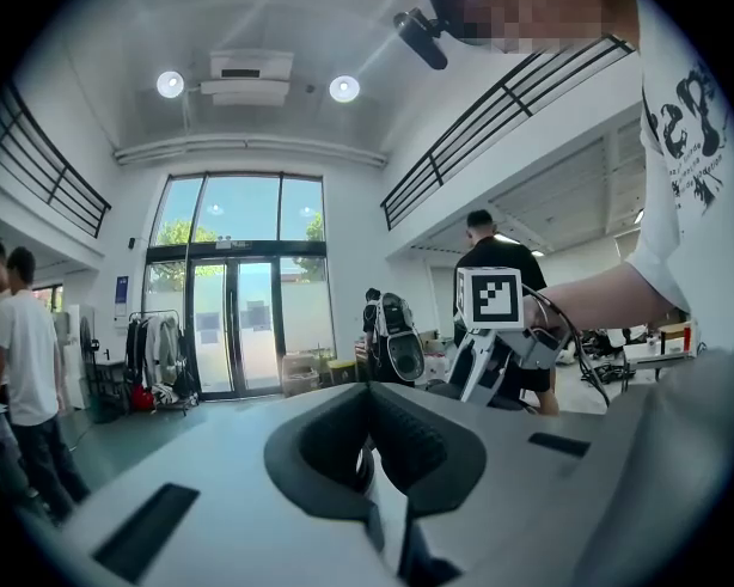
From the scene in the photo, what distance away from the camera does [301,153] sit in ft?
12.35

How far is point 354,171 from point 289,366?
192.64 inches

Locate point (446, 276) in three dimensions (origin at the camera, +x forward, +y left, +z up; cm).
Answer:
(500.4, -232.0, 49.6)

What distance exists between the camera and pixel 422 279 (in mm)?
4650

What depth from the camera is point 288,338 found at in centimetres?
345.8

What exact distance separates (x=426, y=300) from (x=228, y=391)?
4983mm

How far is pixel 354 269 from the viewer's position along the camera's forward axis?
400.0cm

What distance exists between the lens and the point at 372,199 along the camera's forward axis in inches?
174.72

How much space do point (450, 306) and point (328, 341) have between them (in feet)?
11.44

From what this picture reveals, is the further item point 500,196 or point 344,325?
point 344,325

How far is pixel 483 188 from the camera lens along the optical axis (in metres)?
2.02

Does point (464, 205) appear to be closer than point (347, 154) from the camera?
Yes

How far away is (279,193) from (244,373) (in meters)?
4.11

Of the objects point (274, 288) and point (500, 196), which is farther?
point (274, 288)

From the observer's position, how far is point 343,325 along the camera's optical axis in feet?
12.31

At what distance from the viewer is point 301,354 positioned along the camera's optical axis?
3253 mm

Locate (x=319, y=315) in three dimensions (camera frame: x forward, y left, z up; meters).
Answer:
(3.771, 1.011, -0.460)

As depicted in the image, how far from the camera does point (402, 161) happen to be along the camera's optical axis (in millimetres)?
3678

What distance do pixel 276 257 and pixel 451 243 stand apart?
4.07 m

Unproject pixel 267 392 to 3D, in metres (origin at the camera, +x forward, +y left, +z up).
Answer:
(3.124, 2.038, -2.017)

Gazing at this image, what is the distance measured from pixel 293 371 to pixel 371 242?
10.618 ft
